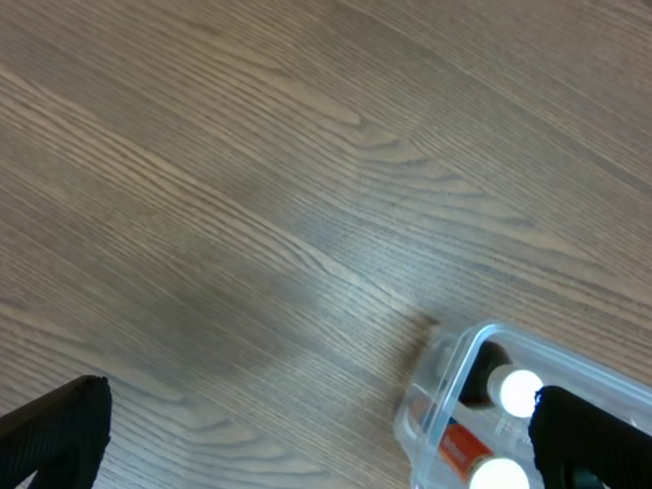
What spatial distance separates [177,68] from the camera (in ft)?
1.243

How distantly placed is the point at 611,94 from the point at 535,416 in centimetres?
44.8

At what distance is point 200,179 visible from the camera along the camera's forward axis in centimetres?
37.6

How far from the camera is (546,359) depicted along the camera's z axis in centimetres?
40.3

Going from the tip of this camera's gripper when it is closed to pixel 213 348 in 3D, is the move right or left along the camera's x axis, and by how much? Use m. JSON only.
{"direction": "left", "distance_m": 0.092}

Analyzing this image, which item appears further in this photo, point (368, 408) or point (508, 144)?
point (508, 144)

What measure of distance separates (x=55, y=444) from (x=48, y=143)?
36.1 cm

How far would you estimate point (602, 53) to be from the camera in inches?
16.98

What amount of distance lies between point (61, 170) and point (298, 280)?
21.8 cm

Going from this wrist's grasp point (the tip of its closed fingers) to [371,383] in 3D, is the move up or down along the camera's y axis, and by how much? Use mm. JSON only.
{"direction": "down", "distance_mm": 87}

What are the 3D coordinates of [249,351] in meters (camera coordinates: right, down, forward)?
(-0.065, 0.090, 0.373)

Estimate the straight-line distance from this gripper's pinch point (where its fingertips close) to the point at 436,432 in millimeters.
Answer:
227

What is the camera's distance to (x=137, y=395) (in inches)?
14.16

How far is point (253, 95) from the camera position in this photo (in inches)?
15.18

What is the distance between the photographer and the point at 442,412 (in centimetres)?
29.0

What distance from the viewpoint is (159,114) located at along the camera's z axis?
37.5 cm

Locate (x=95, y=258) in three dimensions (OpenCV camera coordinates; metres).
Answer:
(-0.191, 0.012, 0.361)

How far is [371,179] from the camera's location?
39.4 centimetres

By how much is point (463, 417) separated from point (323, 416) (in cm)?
12.6

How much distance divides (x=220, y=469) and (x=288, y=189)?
0.243 meters

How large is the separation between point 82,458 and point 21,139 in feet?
1.205

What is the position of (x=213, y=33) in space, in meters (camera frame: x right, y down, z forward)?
(-0.098, -0.186, 0.385)

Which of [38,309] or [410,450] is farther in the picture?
[410,450]

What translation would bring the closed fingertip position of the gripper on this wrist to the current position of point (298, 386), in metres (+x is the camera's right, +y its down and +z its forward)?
(-0.022, 0.087, 0.281)
